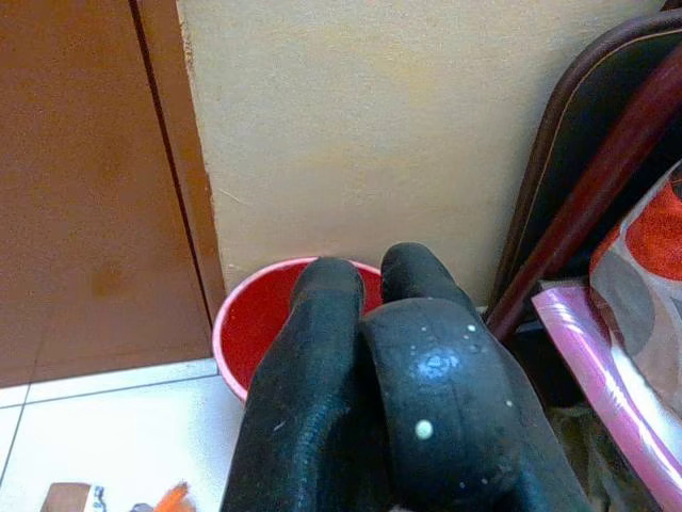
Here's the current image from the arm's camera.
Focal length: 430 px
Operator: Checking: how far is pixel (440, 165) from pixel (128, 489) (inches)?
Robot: About 27.1 in apart.
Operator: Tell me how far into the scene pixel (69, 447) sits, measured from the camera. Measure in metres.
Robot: 0.719 m or so.
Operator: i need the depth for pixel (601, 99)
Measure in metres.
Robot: That's 0.480 m.
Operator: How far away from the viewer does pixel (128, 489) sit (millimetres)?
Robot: I'd say 681 mm.
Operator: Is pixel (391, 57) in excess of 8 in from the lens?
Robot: Yes
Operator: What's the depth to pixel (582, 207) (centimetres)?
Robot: It's about 52.0 cm away.
